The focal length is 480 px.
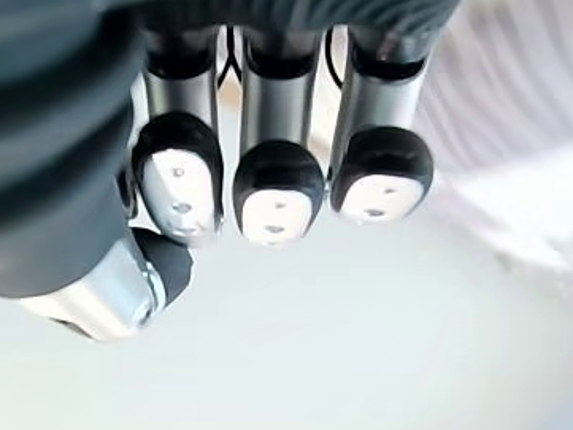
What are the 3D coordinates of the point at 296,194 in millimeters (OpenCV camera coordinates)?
(2, -5, 115)

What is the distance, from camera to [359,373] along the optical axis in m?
0.950

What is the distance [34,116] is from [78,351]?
74.4cm

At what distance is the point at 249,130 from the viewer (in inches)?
5.30

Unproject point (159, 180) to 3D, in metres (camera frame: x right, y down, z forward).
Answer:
(-0.029, -0.008, 0.111)

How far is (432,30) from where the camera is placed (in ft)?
0.308

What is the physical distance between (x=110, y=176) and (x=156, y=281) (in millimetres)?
61

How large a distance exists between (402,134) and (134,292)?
7.3 centimetres

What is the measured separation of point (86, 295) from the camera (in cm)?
8.9

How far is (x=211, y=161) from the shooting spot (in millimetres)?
113

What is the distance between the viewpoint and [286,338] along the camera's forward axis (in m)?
0.874

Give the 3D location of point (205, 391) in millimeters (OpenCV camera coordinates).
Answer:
(-142, 311, 804)

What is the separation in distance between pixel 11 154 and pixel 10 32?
0.51 inches

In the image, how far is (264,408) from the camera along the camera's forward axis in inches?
33.81

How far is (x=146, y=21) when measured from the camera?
0.230 feet

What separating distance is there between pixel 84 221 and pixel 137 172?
6.6 cm

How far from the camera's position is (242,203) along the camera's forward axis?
0.383 ft

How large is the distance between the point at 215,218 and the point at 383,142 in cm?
4.6
